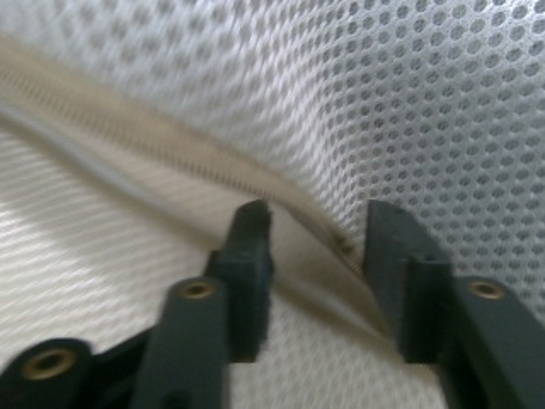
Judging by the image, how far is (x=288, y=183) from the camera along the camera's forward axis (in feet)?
0.459

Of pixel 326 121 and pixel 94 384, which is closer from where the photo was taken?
pixel 94 384

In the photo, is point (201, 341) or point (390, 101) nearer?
point (201, 341)

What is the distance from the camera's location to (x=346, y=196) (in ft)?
0.436

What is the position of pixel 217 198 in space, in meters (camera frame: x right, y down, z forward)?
(-0.023, -0.002, 0.154)

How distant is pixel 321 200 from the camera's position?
5.45 inches

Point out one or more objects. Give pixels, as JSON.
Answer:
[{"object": "zipper band", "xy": [94, 128]}]

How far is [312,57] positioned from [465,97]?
46 mm

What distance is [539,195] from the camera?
9.9cm

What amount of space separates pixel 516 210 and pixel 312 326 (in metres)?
0.084

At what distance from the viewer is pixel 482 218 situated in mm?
109

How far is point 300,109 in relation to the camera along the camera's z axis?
12.3 centimetres

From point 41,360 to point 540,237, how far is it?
0.125 meters

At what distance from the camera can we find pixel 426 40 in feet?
0.306

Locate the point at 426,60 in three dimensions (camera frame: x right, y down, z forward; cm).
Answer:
(4.0, -3.8, 9.5)

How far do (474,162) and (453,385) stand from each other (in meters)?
0.062

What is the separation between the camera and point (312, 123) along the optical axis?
124 millimetres

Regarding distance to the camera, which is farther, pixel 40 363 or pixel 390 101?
pixel 390 101
